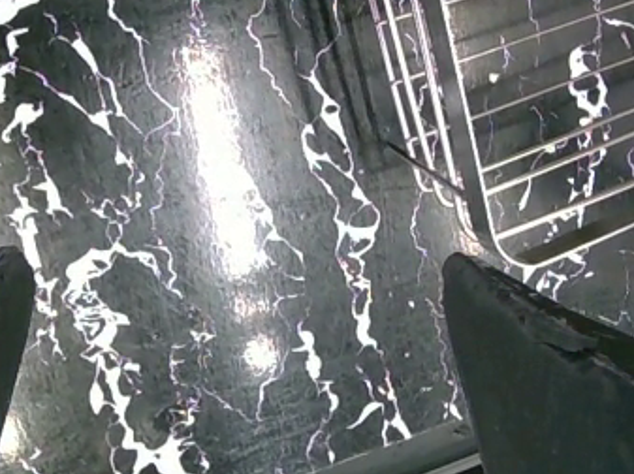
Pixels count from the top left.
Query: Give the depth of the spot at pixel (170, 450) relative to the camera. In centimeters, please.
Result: Maybe 38.9 cm.
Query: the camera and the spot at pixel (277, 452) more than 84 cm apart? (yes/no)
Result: no
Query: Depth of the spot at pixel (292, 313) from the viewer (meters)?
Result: The camera is 0.395 m from the spot at pixel (292, 313).
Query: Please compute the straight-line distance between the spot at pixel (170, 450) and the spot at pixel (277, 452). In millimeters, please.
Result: They're about 60 mm apart.
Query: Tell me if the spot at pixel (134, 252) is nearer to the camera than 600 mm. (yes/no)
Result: yes
